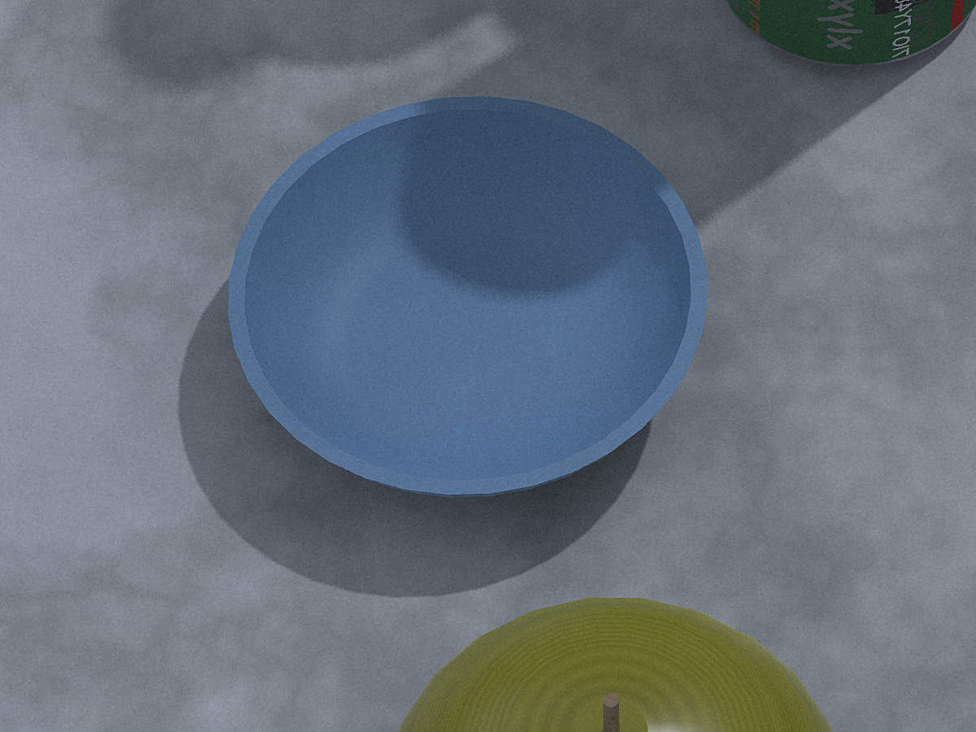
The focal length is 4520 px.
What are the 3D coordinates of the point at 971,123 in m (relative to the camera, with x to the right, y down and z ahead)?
(0.092, -0.046, 0.857)

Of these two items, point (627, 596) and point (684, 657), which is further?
point (627, 596)

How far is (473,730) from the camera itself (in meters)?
0.713

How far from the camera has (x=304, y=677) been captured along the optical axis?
2.615 feet

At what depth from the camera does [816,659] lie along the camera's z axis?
795 millimetres

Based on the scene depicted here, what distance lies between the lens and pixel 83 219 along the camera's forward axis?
85.3 centimetres

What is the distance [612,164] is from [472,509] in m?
0.070

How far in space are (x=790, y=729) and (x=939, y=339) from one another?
0.134m

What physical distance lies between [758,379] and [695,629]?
11.1cm

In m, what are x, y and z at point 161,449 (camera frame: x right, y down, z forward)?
(-0.060, 0.015, 0.824)

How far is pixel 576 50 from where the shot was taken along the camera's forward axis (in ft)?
2.855

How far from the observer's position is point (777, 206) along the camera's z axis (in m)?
0.848

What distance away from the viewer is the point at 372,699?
31.27 inches

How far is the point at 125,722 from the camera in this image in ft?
2.604

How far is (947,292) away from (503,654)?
0.153 meters

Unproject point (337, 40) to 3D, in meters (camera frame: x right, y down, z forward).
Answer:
(-0.029, -0.063, 0.874)

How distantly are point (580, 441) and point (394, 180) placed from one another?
6.7 centimetres

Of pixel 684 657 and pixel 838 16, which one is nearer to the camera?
pixel 684 657

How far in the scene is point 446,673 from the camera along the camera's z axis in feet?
2.394

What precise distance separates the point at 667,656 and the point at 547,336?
126 millimetres
